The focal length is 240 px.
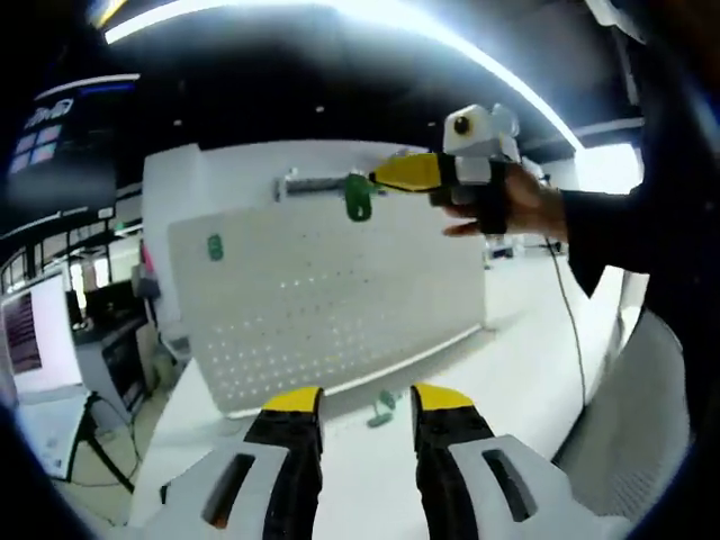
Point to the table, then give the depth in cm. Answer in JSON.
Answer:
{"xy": [529, 360], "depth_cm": 39.3}

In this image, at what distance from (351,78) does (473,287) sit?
8.158 ft

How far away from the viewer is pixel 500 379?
14.45 inches

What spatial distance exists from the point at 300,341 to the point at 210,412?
270 mm

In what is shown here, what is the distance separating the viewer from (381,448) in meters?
0.274

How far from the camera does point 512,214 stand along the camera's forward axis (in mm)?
225

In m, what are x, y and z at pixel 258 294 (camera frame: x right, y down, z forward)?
(-0.176, 0.032, 0.373)

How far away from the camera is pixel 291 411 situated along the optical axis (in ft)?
0.257

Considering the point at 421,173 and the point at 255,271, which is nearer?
the point at 421,173

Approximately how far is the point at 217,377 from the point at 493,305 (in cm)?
85.9

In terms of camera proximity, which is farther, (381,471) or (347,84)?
(347,84)

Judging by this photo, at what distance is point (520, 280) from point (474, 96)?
2.834m

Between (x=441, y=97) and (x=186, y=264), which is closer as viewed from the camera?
(x=186, y=264)

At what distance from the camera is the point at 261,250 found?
0.372 m

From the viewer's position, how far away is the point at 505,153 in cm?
18.5

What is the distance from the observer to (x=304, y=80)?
1766 mm

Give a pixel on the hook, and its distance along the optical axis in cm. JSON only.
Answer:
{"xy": [358, 200], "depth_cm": 19.2}

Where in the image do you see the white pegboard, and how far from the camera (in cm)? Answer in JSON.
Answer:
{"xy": [339, 303], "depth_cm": 43.7}

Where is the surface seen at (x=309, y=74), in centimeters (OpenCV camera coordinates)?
(-52.6, -197.2, 170.3)

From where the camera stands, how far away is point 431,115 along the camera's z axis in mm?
2703
